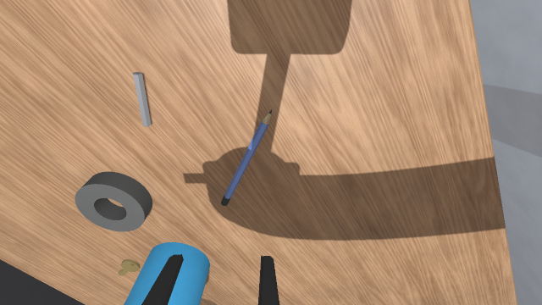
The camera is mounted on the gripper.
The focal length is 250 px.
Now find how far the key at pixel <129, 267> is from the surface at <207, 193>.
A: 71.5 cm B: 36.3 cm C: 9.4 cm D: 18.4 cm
D
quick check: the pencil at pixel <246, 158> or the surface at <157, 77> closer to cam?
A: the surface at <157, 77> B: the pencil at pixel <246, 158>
A
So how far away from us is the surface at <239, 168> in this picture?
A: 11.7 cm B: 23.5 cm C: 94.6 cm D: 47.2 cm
B
